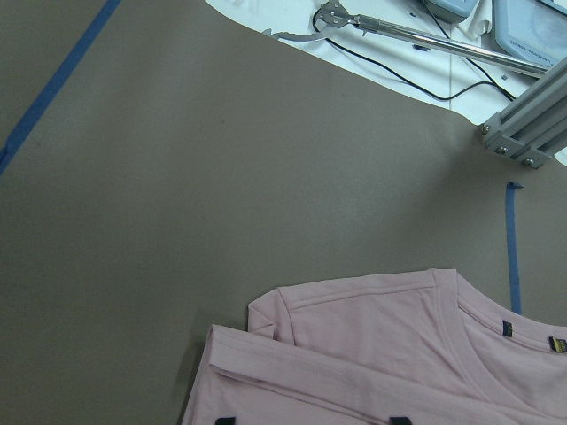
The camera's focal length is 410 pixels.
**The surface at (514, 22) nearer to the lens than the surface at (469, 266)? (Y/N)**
N

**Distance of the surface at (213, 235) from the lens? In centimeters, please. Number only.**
28.7

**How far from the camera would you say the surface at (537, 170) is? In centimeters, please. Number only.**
43.2

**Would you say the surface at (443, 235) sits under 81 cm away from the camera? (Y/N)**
Y

